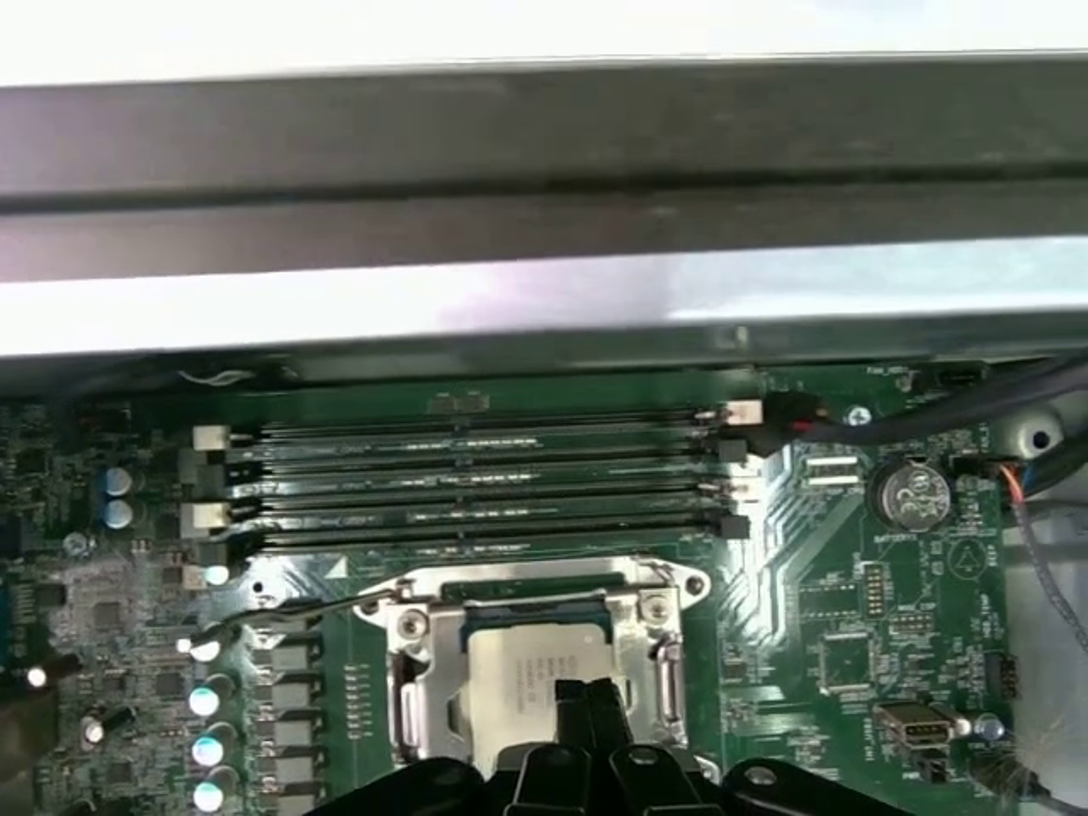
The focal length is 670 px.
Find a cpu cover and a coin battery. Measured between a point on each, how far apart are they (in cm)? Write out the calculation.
Cpu cover: at (541, 589), depth: about 19.3 cm
Coin battery: at (908, 493), depth: about 19.5 cm
Difference across the image: about 11.0 cm
Depth difference = 19.5 - 19.3 = 0.2 cm
Straight-line distance = sqrt(difference across the image^2 + depth difference^2) = sqrt(11.0^2 + 0.2^2) = 11.0 cm
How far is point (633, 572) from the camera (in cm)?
19.4
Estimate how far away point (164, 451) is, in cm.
19.1
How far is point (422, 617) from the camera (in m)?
0.186
